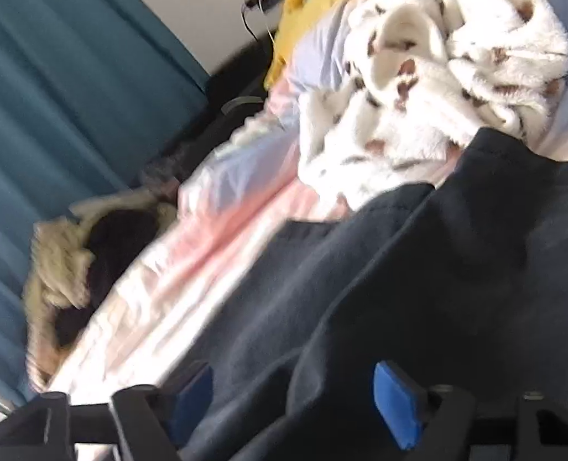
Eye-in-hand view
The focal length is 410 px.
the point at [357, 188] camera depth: 38 centimeters.
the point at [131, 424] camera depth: 7 centimeters.
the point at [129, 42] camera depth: 167 centimeters.
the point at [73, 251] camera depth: 122 centimeters.
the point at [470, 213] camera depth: 23 centimeters.
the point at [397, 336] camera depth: 21 centimeters.
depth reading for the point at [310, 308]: 30 centimeters.
